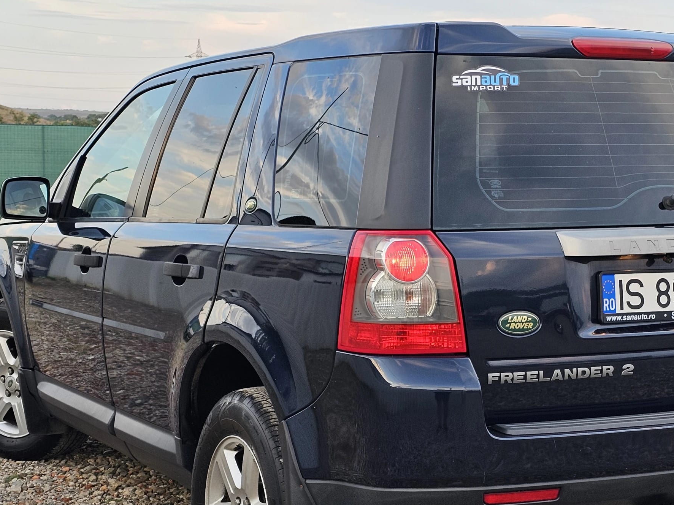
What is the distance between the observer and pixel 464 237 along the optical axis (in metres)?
2.77

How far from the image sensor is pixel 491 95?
294 centimetres

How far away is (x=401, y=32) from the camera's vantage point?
3.01m

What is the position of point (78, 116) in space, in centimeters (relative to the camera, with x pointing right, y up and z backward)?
(-1829, 961, -7943)

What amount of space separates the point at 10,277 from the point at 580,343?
3.28 m

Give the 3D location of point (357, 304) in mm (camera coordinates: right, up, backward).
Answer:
(53, -133, -2760)

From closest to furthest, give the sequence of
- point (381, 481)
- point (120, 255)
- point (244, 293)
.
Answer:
point (381, 481), point (244, 293), point (120, 255)

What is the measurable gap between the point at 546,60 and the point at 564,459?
1112mm

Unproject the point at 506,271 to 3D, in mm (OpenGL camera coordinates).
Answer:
(431, -48, -2746)

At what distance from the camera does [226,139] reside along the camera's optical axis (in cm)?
371

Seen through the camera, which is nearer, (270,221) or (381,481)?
(381,481)

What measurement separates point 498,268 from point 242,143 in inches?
45.9

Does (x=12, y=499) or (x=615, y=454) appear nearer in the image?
(x=615, y=454)

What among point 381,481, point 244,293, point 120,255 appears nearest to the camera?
point 381,481

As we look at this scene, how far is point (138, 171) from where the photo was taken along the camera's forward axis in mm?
4347

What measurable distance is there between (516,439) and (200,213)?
1.50 m

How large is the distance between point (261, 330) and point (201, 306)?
454mm

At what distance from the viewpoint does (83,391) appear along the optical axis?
4533 mm

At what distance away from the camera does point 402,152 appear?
111 inches

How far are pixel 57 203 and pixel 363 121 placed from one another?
2.34 m

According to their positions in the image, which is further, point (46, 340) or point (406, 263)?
point (46, 340)

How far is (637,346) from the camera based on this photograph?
284cm

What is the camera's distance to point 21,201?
16.6 ft
